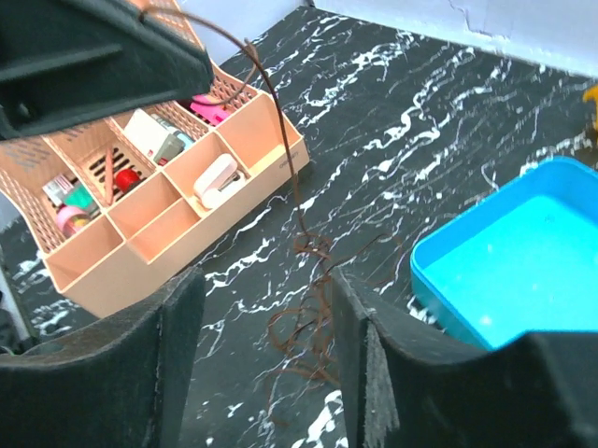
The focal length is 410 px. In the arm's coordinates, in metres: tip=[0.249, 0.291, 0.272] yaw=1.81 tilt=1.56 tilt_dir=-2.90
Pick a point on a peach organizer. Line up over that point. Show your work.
Peach organizer: at (152, 231)
Spot straight below the gripper: (364, 430)
Offset right in the image ≈ -0.208 m
Offset up in the image ≈ 0.216 m
Image right, in the arm's axes = (cos(yaw), sin(yaw)) = (cos(1.81), sin(1.81)) = (-0.237, 0.972)
Image up, in the arm's axes = (-sin(yaw), cos(yaw)) = (-0.972, -0.237)
Move = offset right · image right + offset up · image up = -0.208 · (-0.237, 0.972) + 0.216 · (-0.972, -0.237) = (-0.161, -0.253) m
New position = tip + move = (0.249, 0.291) + (-0.161, -0.253) = (0.088, 0.038) m
Length of the move = √((-0.161)² + (-0.253)²) = 0.300 m
Lined up before the move (within 0.02 m)? 0.300 ≥ 0.02, so no
